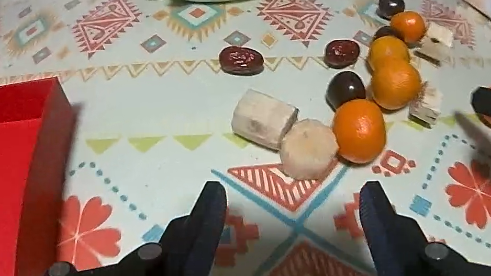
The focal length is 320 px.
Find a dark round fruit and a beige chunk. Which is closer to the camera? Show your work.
Dark round fruit: at (346, 87), depth ≈ 20.2 cm
Beige chunk: at (262, 119), depth ≈ 17.3 cm
Comparison: 17.3 < 20.2
Answer: beige chunk
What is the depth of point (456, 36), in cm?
31.3
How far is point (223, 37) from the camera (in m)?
0.258
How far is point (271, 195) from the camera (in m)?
0.170
